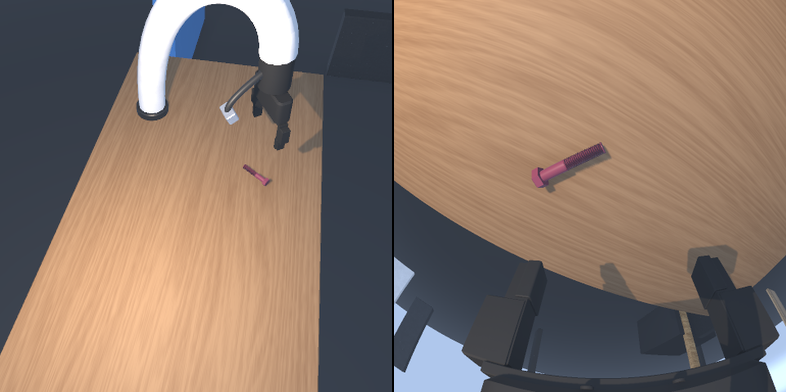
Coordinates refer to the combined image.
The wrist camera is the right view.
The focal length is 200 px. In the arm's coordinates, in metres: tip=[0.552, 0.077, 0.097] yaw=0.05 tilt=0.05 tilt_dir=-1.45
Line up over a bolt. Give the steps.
Bolt: at (564, 165)
Where the gripper would land: (613, 194)
Offset right in the picture ≈ -0.046 m
Offset up in the picture ≈ 0.040 m
Picture right, in the arm's axes = (cos(yaw), sin(yaw)) = (cos(0.05), sin(0.05)) = (0.999, 0.050)
Picture up, in the arm's axes = (-sin(yaw), cos(yaw)) = (-0.050, 0.999)
Move = offset right × picture right + offset up × picture up = -0.046 × (0.999, 0.050) + 0.040 × (-0.050, 0.999) = (-0.048, 0.038) m
Goal = tip + move = (0.552, 0.077) + (-0.048, 0.038) = (0.504, 0.115) m
Length of the move = √((-0.048)² + 0.038²) = 0.061 m
Lined up already (within 0.02 m)? 0.061 ≥ 0.02, so no
